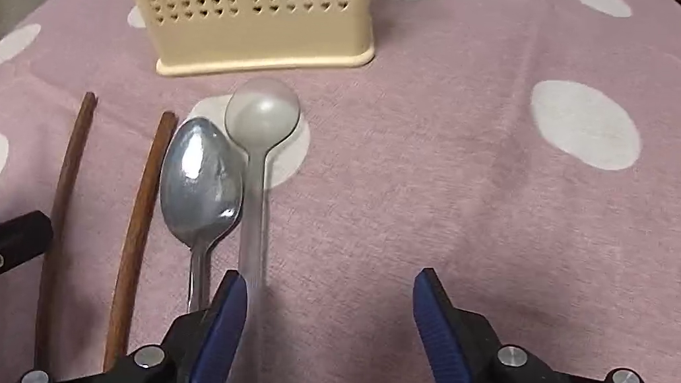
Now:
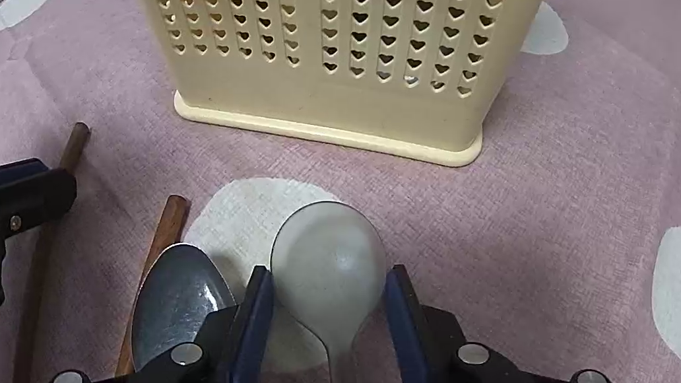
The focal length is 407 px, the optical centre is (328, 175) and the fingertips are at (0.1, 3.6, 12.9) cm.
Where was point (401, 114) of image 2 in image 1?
[310, 35]
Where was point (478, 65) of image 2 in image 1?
out of view
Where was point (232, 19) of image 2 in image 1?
out of view
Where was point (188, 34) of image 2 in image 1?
[165, 8]
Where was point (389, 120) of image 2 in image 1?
[304, 43]
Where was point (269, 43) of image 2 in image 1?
[218, 2]
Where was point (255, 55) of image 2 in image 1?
[209, 13]
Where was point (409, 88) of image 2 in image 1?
[309, 12]
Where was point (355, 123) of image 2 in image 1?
[282, 51]
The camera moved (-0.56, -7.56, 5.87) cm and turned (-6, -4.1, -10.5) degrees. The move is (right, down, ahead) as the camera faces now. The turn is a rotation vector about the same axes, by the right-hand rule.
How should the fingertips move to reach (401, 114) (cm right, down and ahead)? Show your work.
Same point in image 1: (310, 35)
Lens distortion: too large to triangulate
Depth ≈ 14.2 cm
Right of the camera = (x - centre x) · depth / focal length = (401 - 328) · 14.2 / 407 = 2.5 cm
Down from the camera = (y - centre y) · depth / focal length = (114 - 175) · 14.2 / 407 = -2.1 cm
Offset = (right, down, depth) - fingertips = (2.5, -2.1, 14.2) - (0.1, 3.6, 12.9) = (2.4, -5.7, 1.3) cm
Is that point where the fingertips would close? no
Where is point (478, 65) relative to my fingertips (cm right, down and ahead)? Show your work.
Same point in image 1: out of view, so can't triangulate
Depth ≈ 11.5 cm
Right of the camera ≈ 4.6 cm
Down from the camera ≈ -3.3 cm
Offset = (right, down, depth) - fingertips = (4.6, -3.3, 11.5) - (0.1, 3.6, 12.9) = (4.5, -6.9, -1.4) cm
Is that point where the fingertips would close? no
